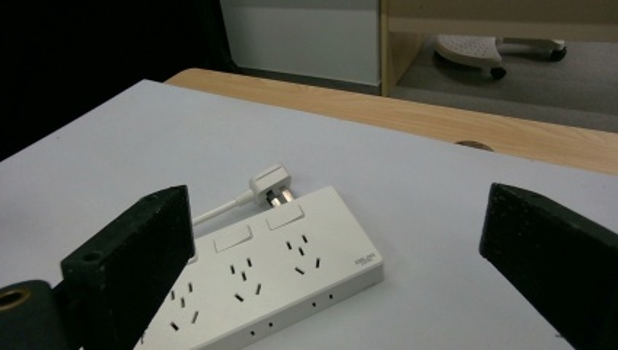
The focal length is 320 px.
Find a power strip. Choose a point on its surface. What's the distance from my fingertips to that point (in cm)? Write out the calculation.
Where the fingertips would meet: pixel (333, 193), depth ≈ 11.2 cm
Power strip: pixel (292, 258), depth ≈ 22.7 cm
Forward = object depth - fingertip depth = 22.7 - 11.2 = 11.5 cm
Right of the fingertips ≈ -2.0 cm
Down from the fingertips ≈ 5.4 cm
Straight-line distance = √(forward² + right² + down²) = √(11.5² + (-2.0)² + 5.4²) = 12.9 cm
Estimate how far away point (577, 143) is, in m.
0.33
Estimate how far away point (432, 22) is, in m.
1.28
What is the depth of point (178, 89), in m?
0.52
